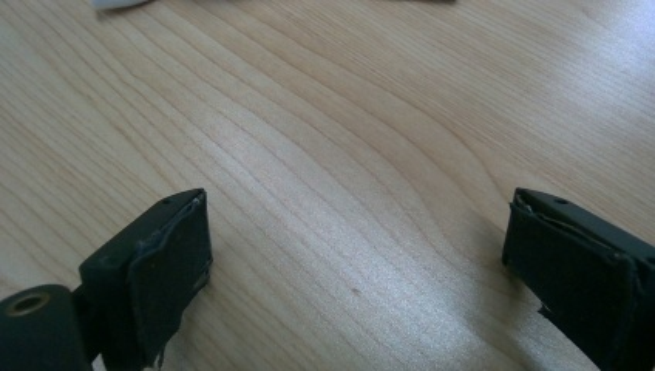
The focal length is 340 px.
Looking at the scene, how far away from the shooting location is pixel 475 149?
11.7cm

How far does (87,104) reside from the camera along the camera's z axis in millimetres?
129

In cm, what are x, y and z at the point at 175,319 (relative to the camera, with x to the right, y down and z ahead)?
(-3.2, 2.8, 7.0)

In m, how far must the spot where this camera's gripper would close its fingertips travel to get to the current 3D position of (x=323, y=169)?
0.02

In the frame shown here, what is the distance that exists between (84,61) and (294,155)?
102mm

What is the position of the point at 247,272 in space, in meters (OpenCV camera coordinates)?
(-0.023, 0.026, 0.099)

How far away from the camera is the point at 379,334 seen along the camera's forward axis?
0.09 metres

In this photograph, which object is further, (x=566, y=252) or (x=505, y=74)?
(x=505, y=74)

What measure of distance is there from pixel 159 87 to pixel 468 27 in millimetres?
133

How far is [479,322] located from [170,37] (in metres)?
0.16

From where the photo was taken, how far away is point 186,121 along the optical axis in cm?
12.4

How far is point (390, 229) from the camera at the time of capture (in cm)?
10.4

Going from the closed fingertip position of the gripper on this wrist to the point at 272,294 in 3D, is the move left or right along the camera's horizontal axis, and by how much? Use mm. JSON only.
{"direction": "left", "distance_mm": 24}

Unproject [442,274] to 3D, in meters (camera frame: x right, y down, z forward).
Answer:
(0.034, 0.026, 0.098)

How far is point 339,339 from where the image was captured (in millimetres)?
90

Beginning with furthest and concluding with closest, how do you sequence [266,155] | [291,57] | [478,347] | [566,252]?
[291,57]
[266,155]
[478,347]
[566,252]

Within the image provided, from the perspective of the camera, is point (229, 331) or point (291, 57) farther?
point (291, 57)

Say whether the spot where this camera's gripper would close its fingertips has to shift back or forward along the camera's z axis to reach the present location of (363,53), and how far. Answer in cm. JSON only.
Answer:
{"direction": "forward", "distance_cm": 2.7}

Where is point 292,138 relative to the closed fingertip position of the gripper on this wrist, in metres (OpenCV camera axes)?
(-0.021, -0.023, 0.008)

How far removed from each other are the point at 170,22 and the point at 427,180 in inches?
5.17

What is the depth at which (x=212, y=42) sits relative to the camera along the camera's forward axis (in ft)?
0.47

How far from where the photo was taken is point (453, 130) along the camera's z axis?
12.1cm

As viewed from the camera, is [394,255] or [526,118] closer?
[394,255]

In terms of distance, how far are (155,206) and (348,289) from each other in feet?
0.18

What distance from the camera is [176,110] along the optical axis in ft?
0.41

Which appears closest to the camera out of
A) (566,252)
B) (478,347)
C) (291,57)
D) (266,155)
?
(566,252)

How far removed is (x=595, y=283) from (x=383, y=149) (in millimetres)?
71
